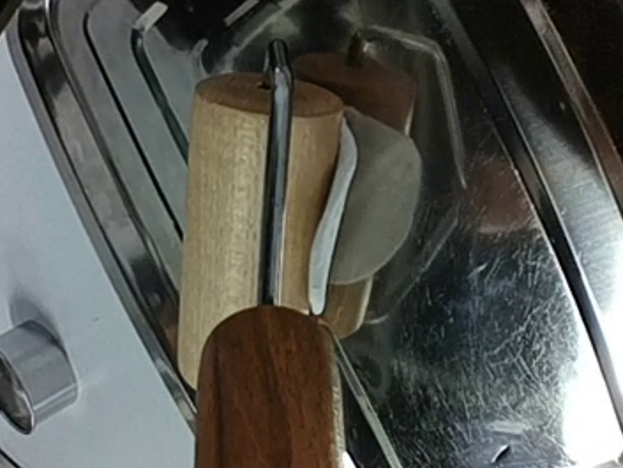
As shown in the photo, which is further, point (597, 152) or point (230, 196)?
point (230, 196)

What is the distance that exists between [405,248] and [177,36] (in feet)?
0.305

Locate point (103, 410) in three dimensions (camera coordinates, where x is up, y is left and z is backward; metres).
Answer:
(-0.091, 0.106, -0.292)

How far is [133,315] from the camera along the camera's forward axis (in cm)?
24.3

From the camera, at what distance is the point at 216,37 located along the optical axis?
0.170m

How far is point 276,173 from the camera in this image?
14.1cm

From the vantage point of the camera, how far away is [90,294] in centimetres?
25.6

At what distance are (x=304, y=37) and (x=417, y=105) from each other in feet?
0.117

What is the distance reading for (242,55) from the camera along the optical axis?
6.58 inches

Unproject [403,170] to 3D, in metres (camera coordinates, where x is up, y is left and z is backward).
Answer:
(0.016, -0.023, -0.153)

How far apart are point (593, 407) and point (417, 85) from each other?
9.8cm

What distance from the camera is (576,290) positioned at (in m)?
0.141

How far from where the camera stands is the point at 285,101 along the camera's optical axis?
0.141 meters

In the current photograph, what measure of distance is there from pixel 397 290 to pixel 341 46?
2.69 inches

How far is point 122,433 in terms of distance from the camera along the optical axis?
292 millimetres

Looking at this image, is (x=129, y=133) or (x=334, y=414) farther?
(x=129, y=133)
